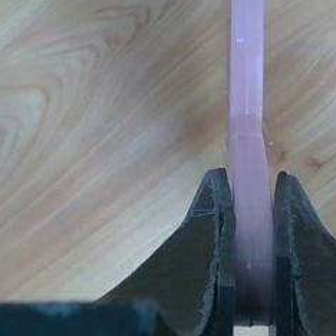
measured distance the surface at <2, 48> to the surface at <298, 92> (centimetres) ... 16
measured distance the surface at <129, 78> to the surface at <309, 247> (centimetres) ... 26
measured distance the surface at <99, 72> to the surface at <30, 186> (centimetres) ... 7
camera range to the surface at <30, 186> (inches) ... 14
